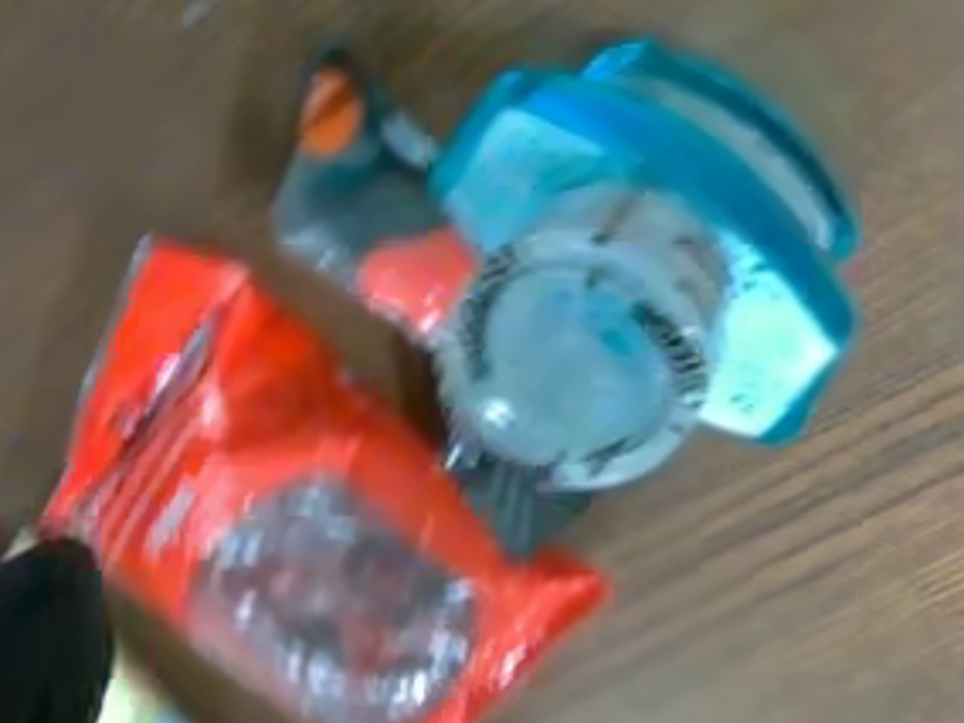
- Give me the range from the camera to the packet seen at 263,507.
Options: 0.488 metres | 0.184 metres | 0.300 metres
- 0.300 metres
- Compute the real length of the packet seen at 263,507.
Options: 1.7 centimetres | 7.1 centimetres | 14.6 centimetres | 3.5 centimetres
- 14.6 centimetres
